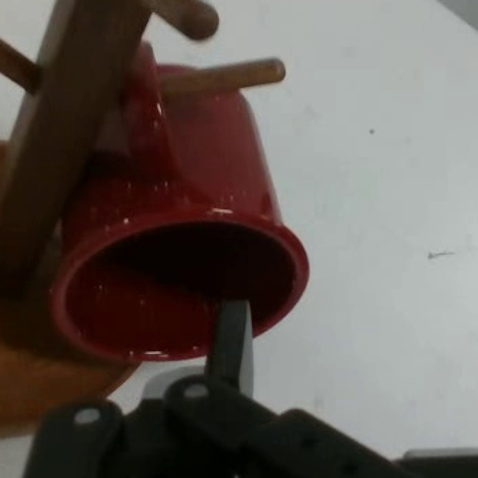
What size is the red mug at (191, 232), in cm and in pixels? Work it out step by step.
Physical size ≈ 11.5 cm
Edge pixels: (133, 359), (249, 109)
Size in pixels = √((249 - 133)² + (359 - 109)²) = 276 px
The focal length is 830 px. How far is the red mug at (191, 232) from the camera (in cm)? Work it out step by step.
Depth = focal length × physical size / size in pixels = 830 × 11.5 / 276 = 34.6 cm
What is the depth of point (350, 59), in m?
0.613
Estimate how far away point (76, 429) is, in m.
0.129
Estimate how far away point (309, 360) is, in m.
0.427
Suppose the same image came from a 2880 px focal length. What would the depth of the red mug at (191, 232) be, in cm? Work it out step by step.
Depth = focal length × physical size / size in pixels = 2880 × 11.5 / 276 = 120.0 cm
